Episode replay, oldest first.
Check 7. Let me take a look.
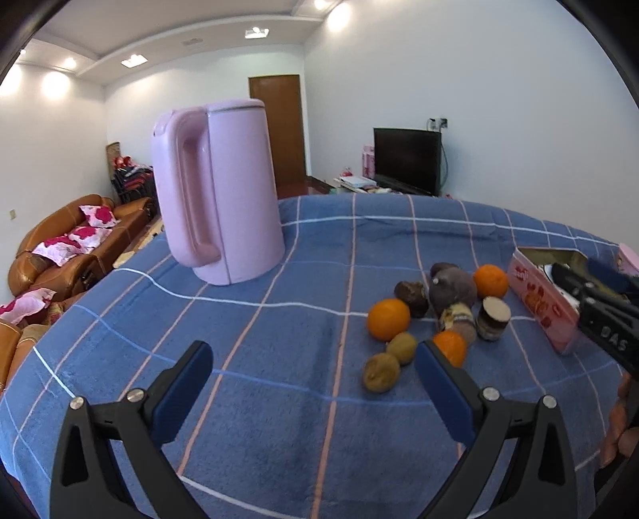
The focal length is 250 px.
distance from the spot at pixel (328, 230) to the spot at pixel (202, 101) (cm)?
423.0
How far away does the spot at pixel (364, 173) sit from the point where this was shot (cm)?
225.5
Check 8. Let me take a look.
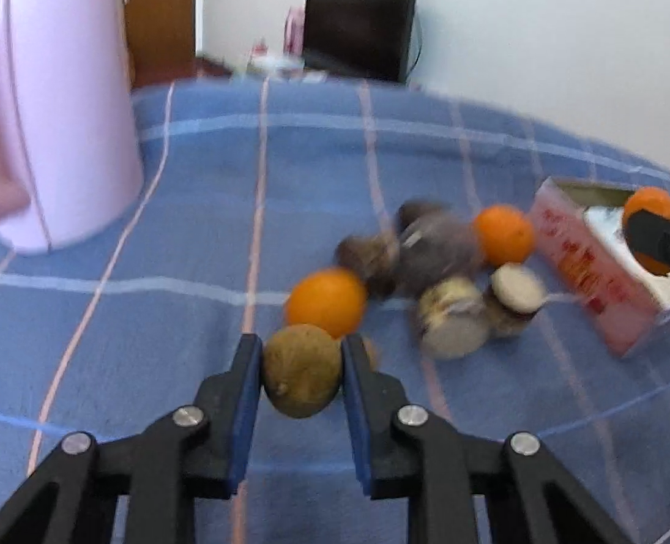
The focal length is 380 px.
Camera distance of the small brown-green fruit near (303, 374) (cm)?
10.8
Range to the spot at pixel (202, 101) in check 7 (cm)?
298.8
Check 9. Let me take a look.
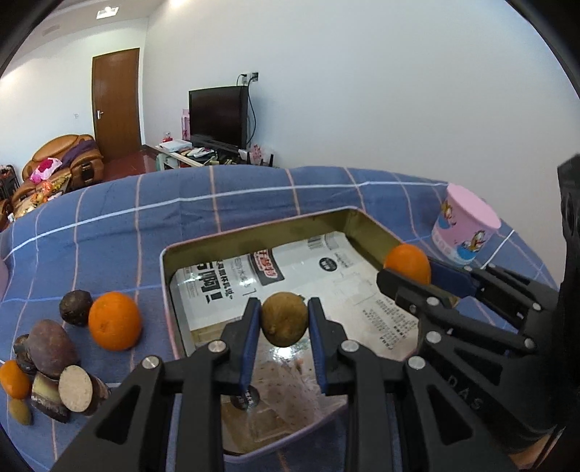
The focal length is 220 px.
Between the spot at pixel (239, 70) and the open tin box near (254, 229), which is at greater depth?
spot at pixel (239, 70)
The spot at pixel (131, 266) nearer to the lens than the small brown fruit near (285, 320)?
No.
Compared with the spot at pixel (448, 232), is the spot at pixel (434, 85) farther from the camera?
Yes.
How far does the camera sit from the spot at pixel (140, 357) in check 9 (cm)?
12.5
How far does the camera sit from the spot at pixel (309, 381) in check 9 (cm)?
13.1
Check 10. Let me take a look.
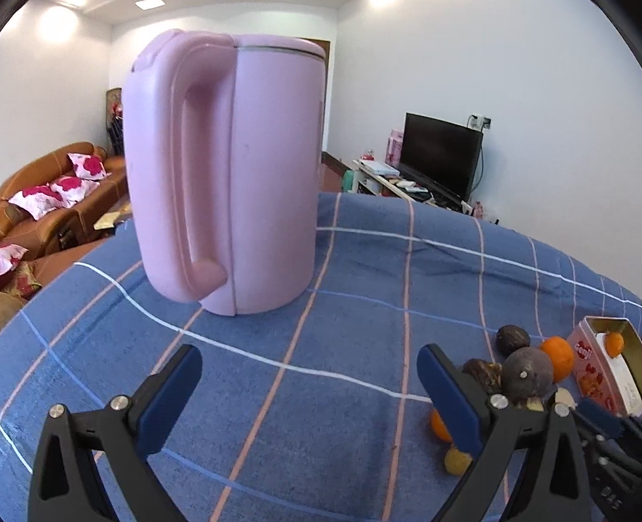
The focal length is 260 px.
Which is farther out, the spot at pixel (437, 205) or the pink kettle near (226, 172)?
spot at pixel (437, 205)
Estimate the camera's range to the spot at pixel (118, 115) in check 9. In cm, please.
246.9
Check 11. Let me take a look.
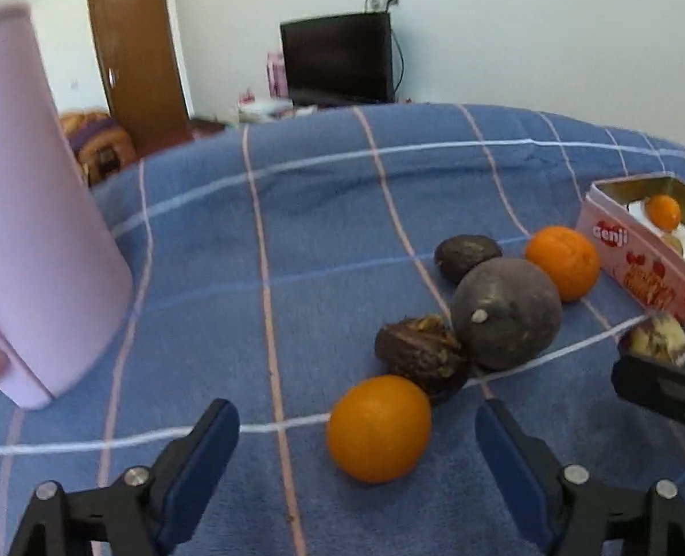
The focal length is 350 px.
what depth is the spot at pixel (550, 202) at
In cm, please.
24.7
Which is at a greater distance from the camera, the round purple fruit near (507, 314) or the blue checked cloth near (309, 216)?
blue checked cloth
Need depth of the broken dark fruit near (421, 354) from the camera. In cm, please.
12.7
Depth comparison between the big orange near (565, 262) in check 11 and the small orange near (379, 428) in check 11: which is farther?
big orange
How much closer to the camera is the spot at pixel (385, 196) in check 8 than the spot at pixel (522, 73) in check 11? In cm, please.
70.7
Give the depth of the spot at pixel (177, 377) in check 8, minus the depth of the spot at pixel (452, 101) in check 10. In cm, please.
-128.5
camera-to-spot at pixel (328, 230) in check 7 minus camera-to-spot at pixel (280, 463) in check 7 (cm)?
24.9
